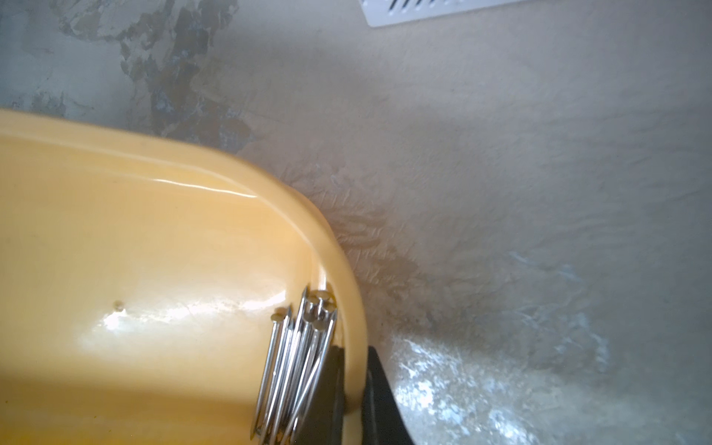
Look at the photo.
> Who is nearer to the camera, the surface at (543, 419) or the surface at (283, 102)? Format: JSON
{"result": "surface at (543, 419)"}
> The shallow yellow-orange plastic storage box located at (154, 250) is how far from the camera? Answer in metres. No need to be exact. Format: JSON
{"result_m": 0.13}
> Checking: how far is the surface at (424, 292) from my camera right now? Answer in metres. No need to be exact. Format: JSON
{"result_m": 0.12}
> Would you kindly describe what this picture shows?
A yellow-orange plastic container with a bundle of metal nails in its corner rests on a worn grey surface, with dark gripper tips at the container's edge and part of a white slotted object at the top.
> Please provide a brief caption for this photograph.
Metal nails in a plastic container
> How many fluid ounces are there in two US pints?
There are 32 US fluid ounces in two US pints.
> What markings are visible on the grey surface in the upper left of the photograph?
The surface bears irregular, darker patches that look worn or stained.
